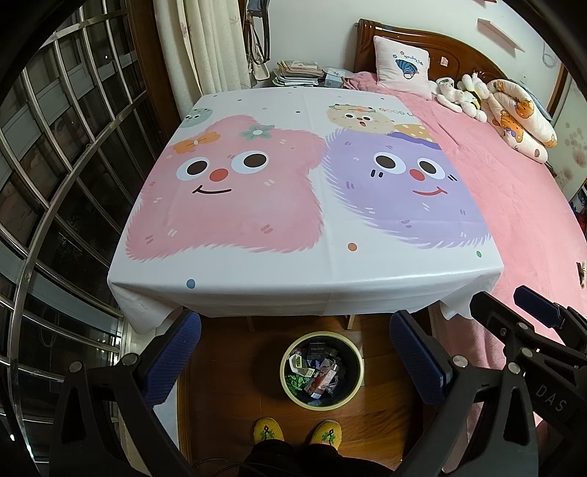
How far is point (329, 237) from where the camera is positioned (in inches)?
11.82

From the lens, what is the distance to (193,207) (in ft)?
1.086

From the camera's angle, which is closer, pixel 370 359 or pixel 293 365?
pixel 293 365

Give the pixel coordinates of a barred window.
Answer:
[62, 154]

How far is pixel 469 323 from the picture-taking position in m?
0.408

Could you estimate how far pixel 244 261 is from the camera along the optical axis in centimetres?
28.3

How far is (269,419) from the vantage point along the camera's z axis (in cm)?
66.8

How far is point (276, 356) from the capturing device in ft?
2.649

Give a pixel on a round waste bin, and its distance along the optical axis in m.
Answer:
(357, 382), 0.556 m

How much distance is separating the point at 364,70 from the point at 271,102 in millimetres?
1052

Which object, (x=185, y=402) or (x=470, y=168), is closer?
(x=470, y=168)

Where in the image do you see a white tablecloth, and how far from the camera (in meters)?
(301, 271), 0.275 meters

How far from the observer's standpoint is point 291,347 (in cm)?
60.1

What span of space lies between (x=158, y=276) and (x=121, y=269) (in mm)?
79

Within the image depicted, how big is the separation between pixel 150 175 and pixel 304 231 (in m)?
0.338

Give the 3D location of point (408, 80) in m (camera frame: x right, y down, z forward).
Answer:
(0.660, -0.951, 0.900)

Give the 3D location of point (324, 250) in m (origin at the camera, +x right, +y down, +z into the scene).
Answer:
(0.041, 0.002, 0.291)

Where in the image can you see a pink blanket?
(520, 205)

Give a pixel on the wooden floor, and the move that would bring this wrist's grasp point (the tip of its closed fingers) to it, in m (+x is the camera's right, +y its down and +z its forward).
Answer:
(228, 396), offset (-0.250, 0.537, 0.588)

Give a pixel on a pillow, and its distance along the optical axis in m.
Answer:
(401, 68), 0.865 m

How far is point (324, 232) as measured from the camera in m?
0.304

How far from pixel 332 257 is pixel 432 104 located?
4.187 feet

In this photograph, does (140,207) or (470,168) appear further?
(470,168)
